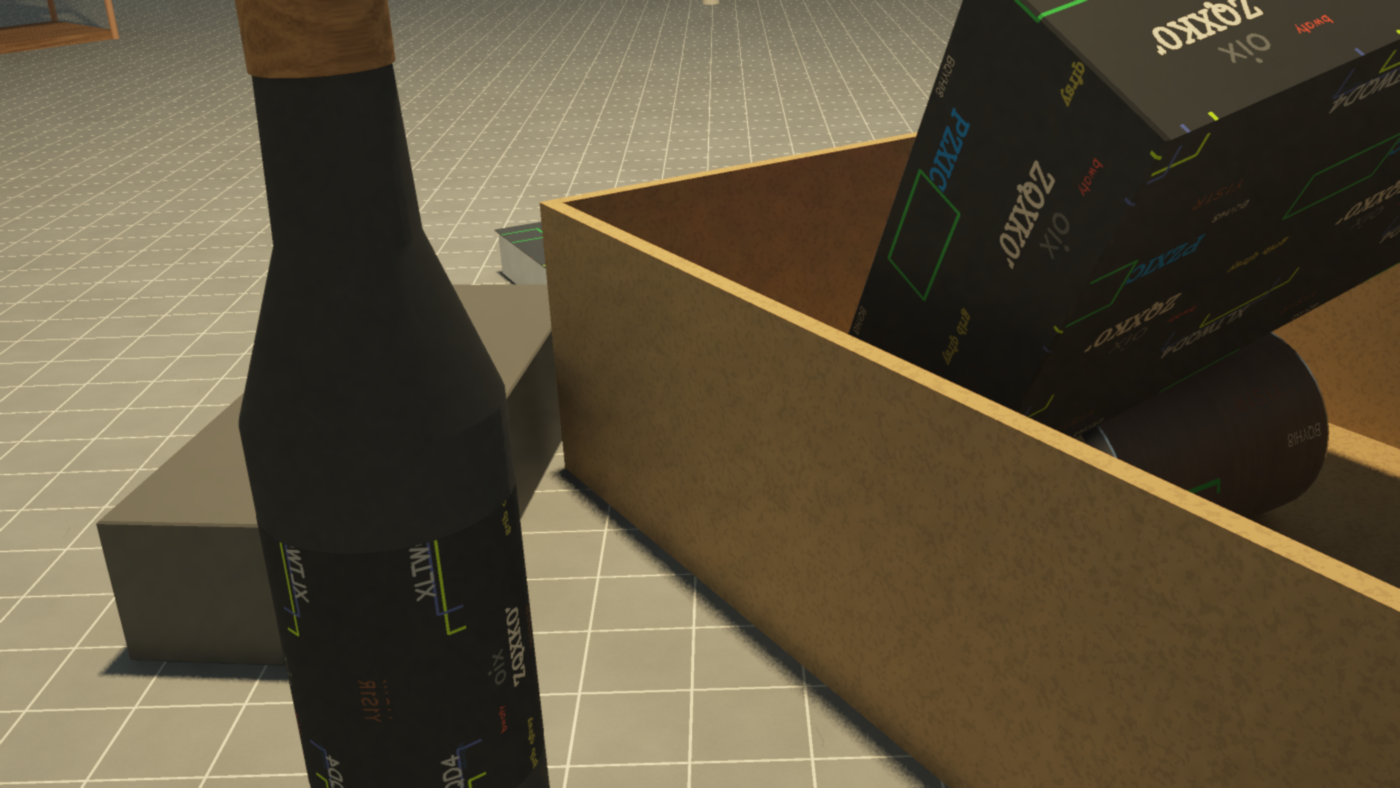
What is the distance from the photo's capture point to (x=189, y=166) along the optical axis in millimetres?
1199

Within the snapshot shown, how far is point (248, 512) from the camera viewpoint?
1.444 feet

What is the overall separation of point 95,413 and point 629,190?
1.031 feet

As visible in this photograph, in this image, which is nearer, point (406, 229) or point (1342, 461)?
point (406, 229)

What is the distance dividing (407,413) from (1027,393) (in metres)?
0.176

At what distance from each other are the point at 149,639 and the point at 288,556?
0.196 m

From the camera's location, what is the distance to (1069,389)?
0.386 m

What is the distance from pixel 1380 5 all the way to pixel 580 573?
0.320 metres

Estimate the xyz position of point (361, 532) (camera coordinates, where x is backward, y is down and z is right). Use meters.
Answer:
(-0.285, 0.030, -0.073)

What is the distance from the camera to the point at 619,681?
43.6 cm

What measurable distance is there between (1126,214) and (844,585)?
14.9 centimetres

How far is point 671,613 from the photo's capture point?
1.550ft

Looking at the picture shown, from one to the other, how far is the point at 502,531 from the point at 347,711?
0.054 metres

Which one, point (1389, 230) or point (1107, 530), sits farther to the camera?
point (1389, 230)

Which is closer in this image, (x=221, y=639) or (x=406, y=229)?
(x=406, y=229)

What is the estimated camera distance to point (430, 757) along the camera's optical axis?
30.9cm

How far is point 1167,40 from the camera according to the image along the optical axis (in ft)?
1.002

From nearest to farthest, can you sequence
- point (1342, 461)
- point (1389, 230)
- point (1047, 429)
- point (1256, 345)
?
point (1047, 429), point (1389, 230), point (1256, 345), point (1342, 461)

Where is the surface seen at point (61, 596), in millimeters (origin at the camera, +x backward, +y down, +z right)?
(-504, 77, -242)

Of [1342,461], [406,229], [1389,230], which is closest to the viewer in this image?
[406,229]

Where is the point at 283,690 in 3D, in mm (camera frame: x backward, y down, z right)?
(-440, 98, -138)

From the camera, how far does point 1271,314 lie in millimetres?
447

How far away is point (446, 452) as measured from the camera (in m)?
0.286
